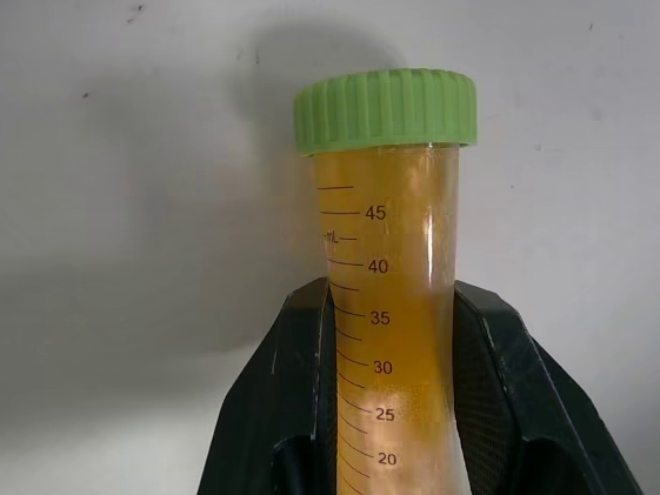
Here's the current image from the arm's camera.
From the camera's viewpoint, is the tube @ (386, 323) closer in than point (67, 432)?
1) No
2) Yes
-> 2) Yes
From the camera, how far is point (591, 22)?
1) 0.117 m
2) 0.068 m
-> 1) 0.117 m
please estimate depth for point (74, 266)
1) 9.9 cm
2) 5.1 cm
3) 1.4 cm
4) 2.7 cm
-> 1) 9.9 cm
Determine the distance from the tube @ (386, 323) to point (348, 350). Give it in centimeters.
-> 1.0 cm
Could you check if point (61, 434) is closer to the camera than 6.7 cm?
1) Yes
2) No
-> 2) No
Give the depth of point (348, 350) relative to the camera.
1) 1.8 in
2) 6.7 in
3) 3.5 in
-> 3) 3.5 in
